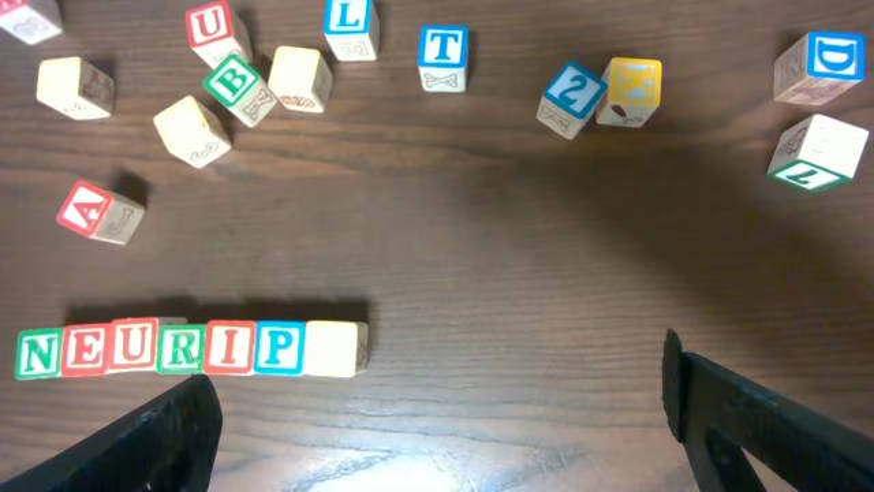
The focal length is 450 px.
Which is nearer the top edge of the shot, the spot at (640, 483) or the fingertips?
The fingertips are closer to the top edge than the spot at (640, 483).

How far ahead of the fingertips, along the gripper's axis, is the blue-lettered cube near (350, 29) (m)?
I'd say 0.248 m.

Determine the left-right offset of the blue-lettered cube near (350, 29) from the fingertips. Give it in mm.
Should be 56 mm to the left.

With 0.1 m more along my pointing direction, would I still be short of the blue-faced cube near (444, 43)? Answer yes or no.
Yes.

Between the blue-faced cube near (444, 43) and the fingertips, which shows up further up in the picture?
The blue-faced cube near (444, 43) is further up in the picture.

